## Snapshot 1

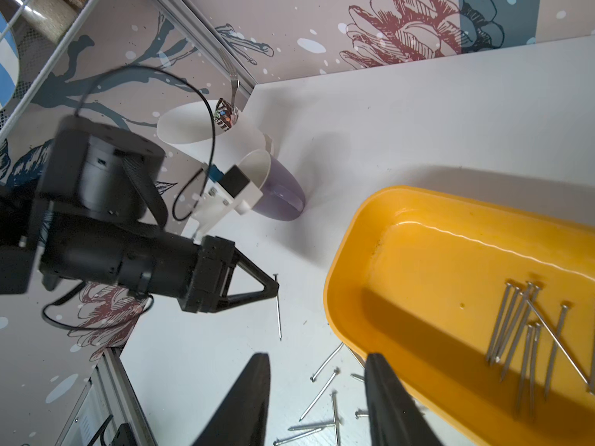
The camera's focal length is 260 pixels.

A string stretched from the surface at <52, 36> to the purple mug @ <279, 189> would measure forty-one centimetres.
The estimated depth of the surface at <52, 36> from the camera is forty-two centimetres.
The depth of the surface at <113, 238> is twenty-two centimetres.
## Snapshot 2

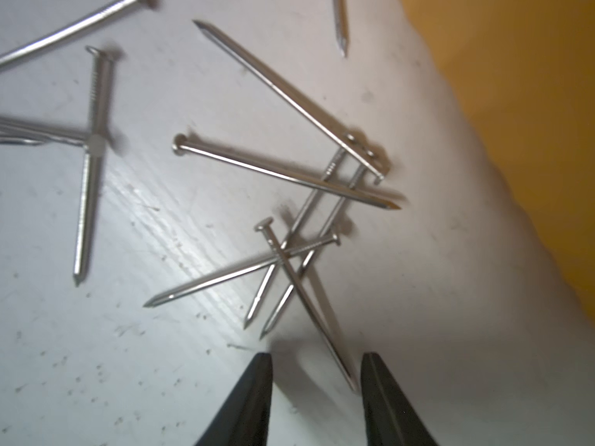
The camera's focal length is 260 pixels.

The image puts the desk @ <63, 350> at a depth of ten centimetres.
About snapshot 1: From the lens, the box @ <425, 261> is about twenty-nine centimetres away.
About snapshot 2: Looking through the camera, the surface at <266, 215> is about nine centimetres away.
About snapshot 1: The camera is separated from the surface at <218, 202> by twenty-eight centimetres.
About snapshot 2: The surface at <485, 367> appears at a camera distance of ten centimetres.
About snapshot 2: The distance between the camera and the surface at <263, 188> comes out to nine centimetres.
